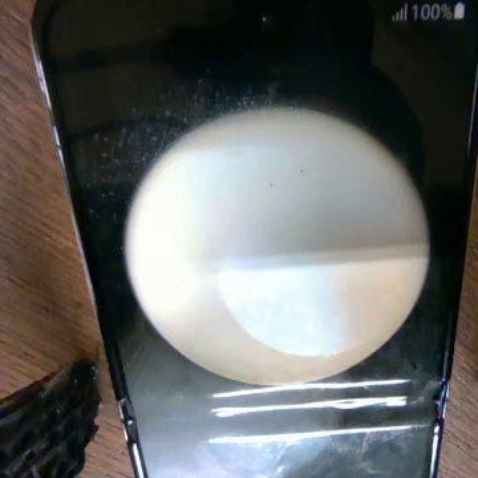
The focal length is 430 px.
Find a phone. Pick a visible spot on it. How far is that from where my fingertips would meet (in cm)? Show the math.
Where the fingertips would meet: pixel (298, 392), depth ≈ 9.5 cm
Phone: pixel (153, 65), depth ≈ 6.9 cm
Ahead = object depth - fingertip depth = 6.9 - 9.5 = -2.6 cm
Right of the fingertips ≈ -2.3 cm
Down from the fingertips ≈ -6.2 cm
Distance = √(ahead² + right² + down²) = √((-2.6)² + (-2.3)² + (-6.2)²) = 7.1 cm
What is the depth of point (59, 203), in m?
0.081
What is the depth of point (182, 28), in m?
0.067
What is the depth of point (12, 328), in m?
0.090
